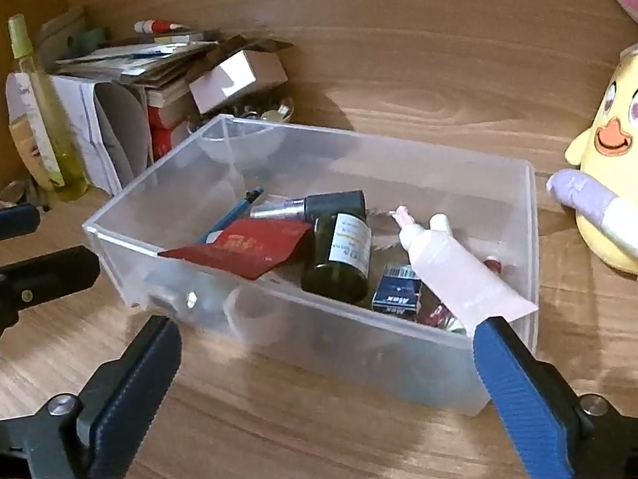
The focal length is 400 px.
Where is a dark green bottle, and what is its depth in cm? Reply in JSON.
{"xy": [340, 255], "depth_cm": 23.6}
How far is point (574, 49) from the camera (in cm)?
28.5
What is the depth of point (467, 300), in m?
0.176
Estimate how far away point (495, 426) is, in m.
0.182
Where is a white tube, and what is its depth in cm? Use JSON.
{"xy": [461, 272], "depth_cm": 19.8}
